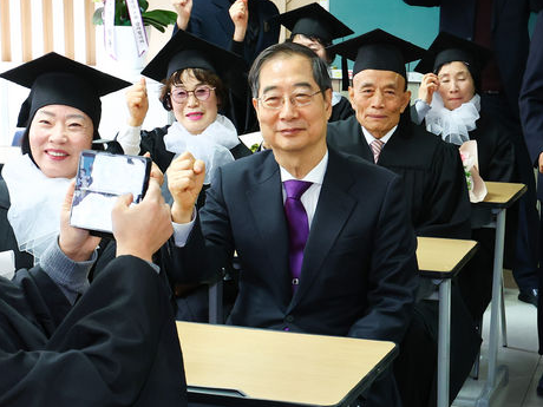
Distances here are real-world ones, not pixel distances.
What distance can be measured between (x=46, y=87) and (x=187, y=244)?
0.75m

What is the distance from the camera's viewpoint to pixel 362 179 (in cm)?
328

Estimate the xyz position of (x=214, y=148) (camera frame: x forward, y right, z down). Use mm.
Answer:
(4438, -250, -242)

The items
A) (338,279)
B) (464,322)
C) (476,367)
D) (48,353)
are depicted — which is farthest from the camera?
(476,367)

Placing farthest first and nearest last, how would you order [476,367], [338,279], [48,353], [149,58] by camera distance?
[149,58], [476,367], [338,279], [48,353]

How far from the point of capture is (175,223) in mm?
2986

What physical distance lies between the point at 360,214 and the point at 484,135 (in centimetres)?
228

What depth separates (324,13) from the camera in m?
5.44

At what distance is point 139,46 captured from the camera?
569cm

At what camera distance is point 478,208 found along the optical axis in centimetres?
463

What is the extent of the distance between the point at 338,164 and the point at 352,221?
21 cm

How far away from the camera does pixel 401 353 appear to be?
355 cm

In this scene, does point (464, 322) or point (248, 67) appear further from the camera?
point (248, 67)

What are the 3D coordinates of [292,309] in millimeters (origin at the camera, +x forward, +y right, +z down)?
(3212, 65, 335)

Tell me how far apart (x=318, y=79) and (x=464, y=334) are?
1.23 metres

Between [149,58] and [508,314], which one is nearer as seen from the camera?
[508,314]

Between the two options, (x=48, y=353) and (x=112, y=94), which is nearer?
(x=48, y=353)

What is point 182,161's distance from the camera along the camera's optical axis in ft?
8.99

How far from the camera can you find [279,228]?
327 cm

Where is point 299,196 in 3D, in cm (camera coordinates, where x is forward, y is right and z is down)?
(332, 9, -2)

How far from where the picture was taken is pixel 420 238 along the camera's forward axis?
4.04 metres

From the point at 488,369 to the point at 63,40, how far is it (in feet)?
13.9

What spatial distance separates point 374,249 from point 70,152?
3.38ft
